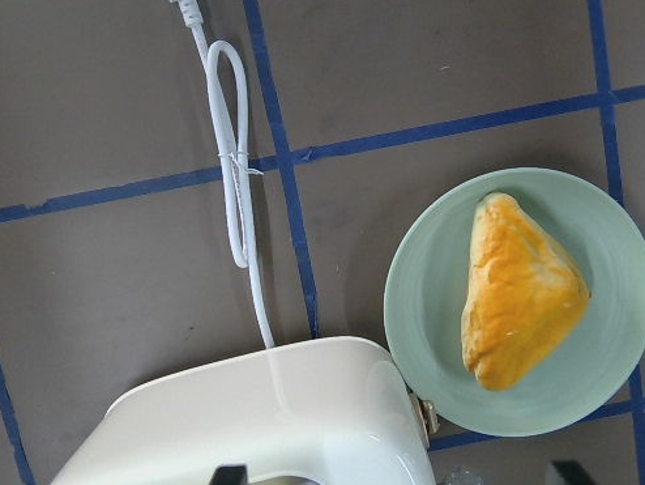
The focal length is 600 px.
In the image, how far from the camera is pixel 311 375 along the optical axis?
0.381 meters

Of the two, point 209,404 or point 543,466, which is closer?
point 209,404

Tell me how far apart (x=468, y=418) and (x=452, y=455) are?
47 mm

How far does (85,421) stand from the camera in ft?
1.561

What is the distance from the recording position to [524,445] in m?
0.469

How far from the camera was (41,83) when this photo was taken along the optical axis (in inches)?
17.21

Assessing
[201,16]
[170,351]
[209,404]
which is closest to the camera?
[209,404]

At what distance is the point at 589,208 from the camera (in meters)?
0.428

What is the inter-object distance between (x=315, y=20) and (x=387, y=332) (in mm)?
225

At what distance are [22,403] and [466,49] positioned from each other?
1.400ft

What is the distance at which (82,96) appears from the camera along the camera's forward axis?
1.436 feet

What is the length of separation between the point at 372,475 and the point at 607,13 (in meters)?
0.352

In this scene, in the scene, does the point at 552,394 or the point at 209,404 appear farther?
the point at 552,394

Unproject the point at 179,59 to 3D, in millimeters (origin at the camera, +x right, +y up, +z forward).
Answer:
(-100, 128, 432)

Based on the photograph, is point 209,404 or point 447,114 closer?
point 209,404

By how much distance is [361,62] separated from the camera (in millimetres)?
430

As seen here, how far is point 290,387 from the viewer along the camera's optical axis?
0.373 metres

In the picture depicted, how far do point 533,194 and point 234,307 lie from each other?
23.6 cm

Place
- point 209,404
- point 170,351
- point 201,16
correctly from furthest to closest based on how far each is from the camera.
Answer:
point 170,351
point 201,16
point 209,404

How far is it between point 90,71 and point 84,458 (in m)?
0.259

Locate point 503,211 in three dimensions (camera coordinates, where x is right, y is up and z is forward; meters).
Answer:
(0.127, 0.022, 0.420)

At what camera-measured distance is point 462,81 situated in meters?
0.430

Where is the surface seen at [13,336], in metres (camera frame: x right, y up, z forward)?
(-0.233, -0.071, 0.467)
